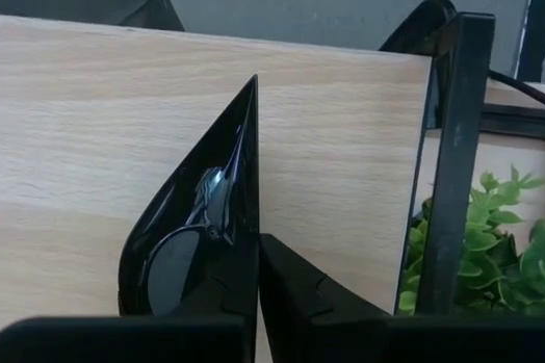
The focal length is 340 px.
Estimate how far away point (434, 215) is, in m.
0.110
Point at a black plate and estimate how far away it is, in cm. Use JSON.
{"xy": [203, 217], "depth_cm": 11.3}
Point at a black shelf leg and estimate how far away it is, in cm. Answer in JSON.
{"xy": [449, 156], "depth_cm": 10.9}
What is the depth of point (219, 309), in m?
0.061
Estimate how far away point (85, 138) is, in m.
0.161
